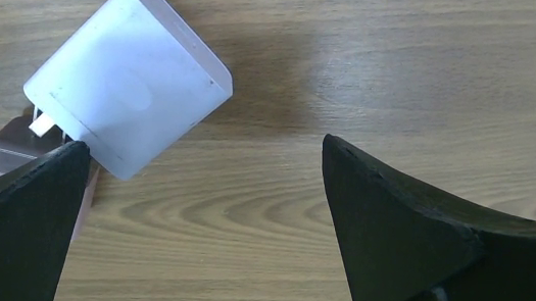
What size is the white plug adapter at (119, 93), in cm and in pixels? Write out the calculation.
Actual span: about 6.0 cm
Endpoints: (72, 138), (190, 28)
Apparent span = sqrt((190 - 72)^2 + (138 - 28)^2) = 161 px
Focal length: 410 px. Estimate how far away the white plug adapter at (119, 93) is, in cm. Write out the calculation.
Depth = focal length * actual span / apparent span = 410 * 6.0 / 161 = 15.3 cm
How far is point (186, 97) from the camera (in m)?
0.14
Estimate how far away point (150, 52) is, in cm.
13.6
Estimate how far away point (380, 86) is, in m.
0.17
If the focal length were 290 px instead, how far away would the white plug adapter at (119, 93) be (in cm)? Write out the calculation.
Depth = focal length * actual span / apparent span = 290 * 6.0 / 161 = 10.8 cm
